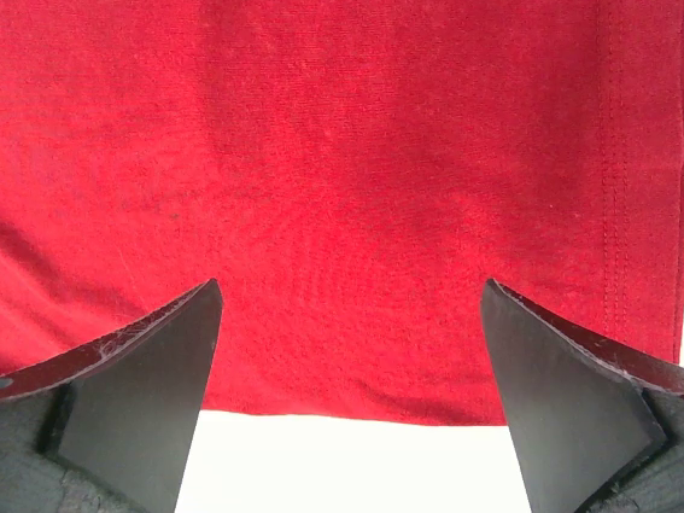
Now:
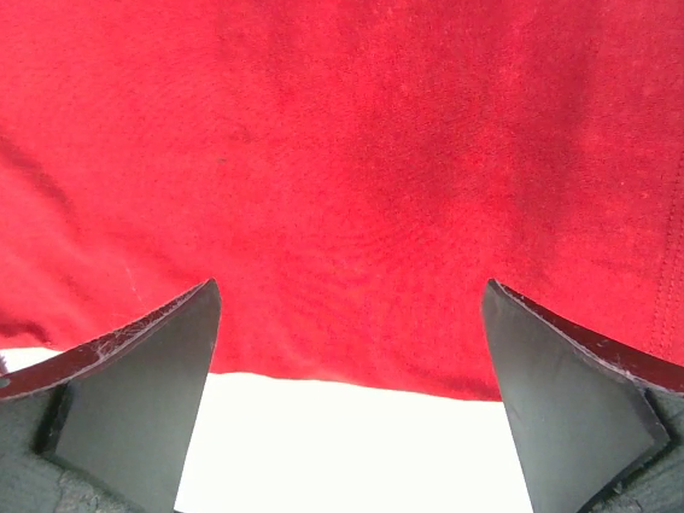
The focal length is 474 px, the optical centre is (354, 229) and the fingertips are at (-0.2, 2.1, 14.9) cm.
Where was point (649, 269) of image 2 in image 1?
[592, 286]
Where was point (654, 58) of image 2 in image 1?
[560, 83]
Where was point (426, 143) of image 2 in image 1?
[358, 184]
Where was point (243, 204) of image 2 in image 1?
[200, 255]
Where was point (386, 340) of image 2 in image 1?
[351, 371]
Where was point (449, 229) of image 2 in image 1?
[392, 263]
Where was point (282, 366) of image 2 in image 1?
[258, 402]
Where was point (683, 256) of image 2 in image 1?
[622, 271]
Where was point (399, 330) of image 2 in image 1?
[362, 360]
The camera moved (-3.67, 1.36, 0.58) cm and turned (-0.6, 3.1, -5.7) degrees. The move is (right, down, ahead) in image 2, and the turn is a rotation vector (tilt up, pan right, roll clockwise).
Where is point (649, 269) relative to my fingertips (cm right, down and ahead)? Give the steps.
Match in image 1: (592, 286)
Lens distortion: small
Corrected for the turn = (592, 286) rotated by (0.6, -3.1, 5.7) degrees = (554, 301)
Disparity in x = 554 − 649 = -95 px
Pixels from centre = 554 − 354 = 200 px
Depth = (focal length × move right − pixels from centre × move ahead) / disparity = (474 × (-3.67) − 200 × 0.58) / (-95) = (-1739.58 − 116) / (-95) = -1855.58 / (-95) = 19.5 cm
Right of the camera ≈ 12.3 cm
Down from the camera ≈ 1.7 cm
Offset = (right, down, depth) − fingertips = (12.3, 1.7, 19.5) − (-0.2, 2.1, 14.9) = (12.5, -0.4, 4.6) cm
Between the fingers? no
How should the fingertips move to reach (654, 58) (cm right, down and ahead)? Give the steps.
Match in image 1: (560, 83)
Lens distortion: small
Corrected for the turn = (560, 83) rotated by (0.6, -3.1, 5.7) degrees = (544, 100)
Disparity in x = 544 − 654 = -110 px
Pixels from centre = 544 − 354 = 190 px
Depth = (focal length × move right − pixels from centre × move ahead) / disparity = (474 × (-3.67) − 190 × 0.58) / (-110) = (-1739.58 − 110.2) / (-110) = -1849.78 / (-110) = 16.8 cm
Right of the camera ≈ 10.8 cm
Down from the camera ≈ -6.1 cm
Offset = (right, down, depth) − fingertips = (10.8, -6.1, 16.8) − (-0.2, 2.1, 14.9) = (11.0, -8.2, 1.9) cm
Between the fingers? no
